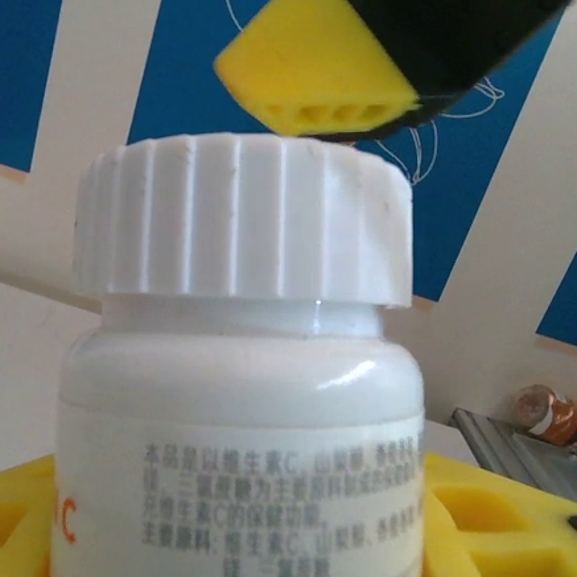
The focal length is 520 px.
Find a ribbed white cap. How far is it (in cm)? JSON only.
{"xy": [254, 217], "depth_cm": 4.8}
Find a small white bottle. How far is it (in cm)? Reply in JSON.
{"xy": [239, 417], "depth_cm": 4.8}
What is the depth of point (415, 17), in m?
0.173
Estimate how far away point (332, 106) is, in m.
0.150
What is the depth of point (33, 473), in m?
0.075
